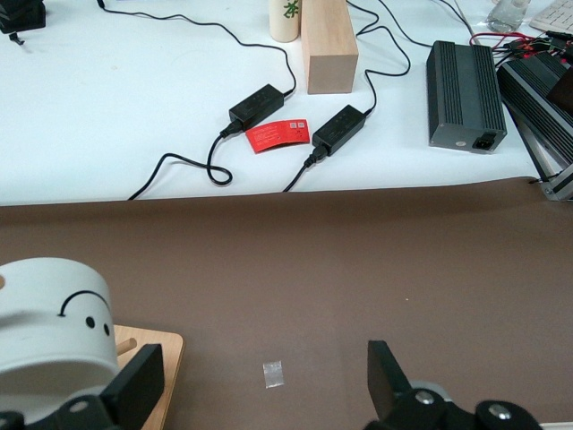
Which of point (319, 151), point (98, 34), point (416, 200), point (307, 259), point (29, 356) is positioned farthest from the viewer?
point (98, 34)

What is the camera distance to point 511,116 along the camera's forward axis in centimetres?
71.3

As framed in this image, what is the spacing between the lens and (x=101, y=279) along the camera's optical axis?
26.5 cm

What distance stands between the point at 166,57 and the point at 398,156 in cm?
56.2

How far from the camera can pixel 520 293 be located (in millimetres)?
518

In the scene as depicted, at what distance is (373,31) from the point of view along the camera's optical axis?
851mm

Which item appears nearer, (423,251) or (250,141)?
(423,251)

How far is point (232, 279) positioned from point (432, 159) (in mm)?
431

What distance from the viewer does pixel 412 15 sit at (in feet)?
2.915

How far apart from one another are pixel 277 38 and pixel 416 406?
2.856ft

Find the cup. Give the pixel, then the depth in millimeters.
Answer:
(50, 331), 201 millimeters

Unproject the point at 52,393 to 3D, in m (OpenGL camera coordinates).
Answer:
(-0.172, -0.127, -0.250)

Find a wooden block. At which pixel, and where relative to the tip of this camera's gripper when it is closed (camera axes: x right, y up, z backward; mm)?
[329,45], offset (87, 400, -507)

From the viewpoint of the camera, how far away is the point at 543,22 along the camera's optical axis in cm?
86.6

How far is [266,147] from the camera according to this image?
25.56 inches

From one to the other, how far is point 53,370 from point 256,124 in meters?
0.538

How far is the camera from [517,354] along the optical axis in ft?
1.558

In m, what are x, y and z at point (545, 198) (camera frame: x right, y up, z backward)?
(0.450, 0.036, -0.604)

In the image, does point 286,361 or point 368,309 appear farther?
point 368,309
